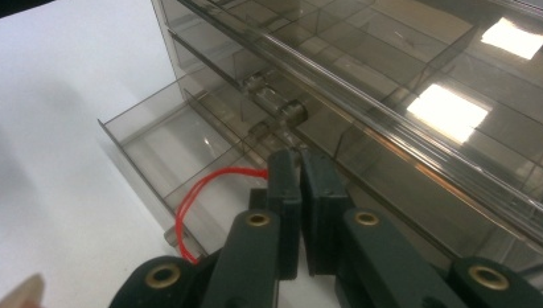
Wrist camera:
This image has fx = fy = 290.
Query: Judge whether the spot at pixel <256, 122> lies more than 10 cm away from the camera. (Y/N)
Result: Y
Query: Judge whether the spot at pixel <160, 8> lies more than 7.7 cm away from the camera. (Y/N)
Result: Y
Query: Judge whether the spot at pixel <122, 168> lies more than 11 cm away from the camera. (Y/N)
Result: Y
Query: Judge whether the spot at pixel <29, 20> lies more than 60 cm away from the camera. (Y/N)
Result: N
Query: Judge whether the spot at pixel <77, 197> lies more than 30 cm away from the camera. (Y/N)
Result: N
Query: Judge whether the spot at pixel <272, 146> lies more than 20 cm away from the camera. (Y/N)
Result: N
